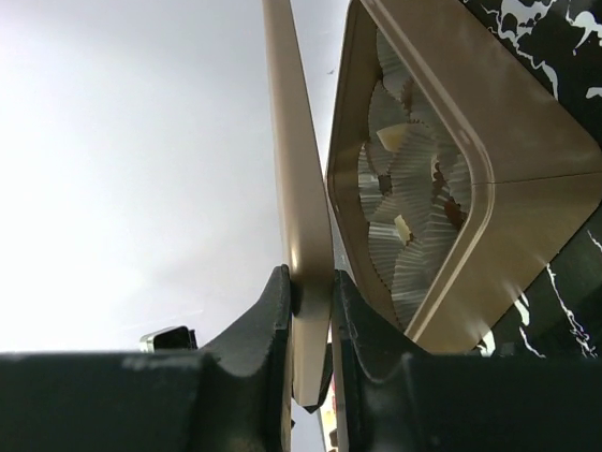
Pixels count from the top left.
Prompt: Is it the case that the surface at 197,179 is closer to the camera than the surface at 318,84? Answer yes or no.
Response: No

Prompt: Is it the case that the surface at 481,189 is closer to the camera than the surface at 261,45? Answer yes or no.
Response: Yes

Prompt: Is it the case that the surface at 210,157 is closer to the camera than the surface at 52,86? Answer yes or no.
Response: No

